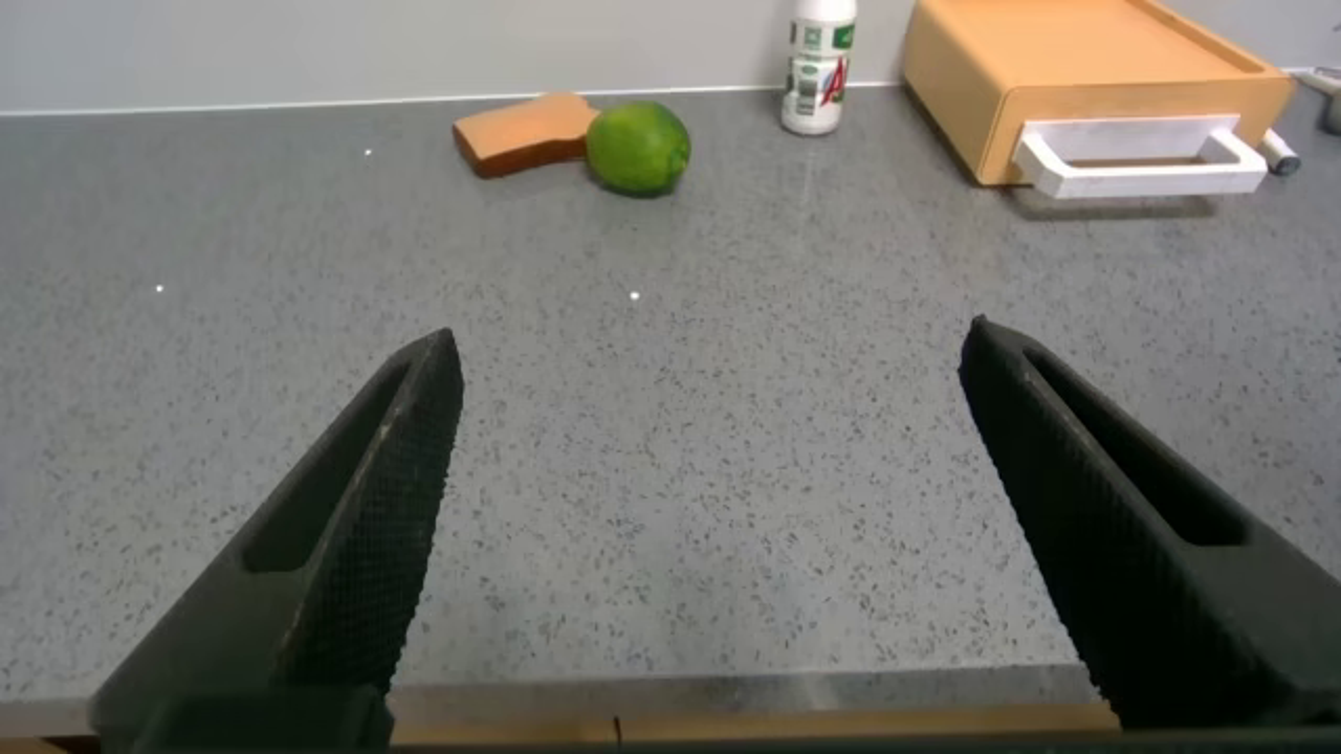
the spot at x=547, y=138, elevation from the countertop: 0.020 m
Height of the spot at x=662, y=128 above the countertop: 0.049 m
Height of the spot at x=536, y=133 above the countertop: 0.021 m
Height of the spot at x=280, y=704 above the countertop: 0.203 m
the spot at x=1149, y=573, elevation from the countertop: 0.194 m
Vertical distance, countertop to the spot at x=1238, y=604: 0.200 m
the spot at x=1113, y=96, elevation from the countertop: 0.071 m
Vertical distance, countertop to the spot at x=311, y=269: 0.000 m
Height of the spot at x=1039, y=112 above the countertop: 0.061 m
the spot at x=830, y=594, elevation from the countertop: 0.000 m
